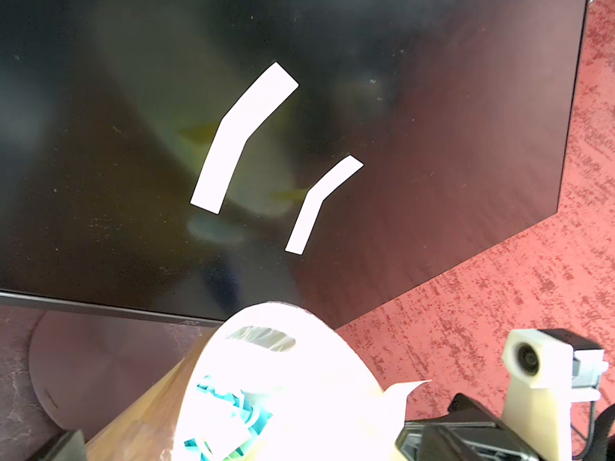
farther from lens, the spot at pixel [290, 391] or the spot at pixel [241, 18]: The spot at pixel [290, 391].
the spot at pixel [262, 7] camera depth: 0.136 m.
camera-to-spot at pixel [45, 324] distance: 0.371 m.
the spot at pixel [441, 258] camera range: 0.469 m.
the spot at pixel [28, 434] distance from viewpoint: 0.312 m.
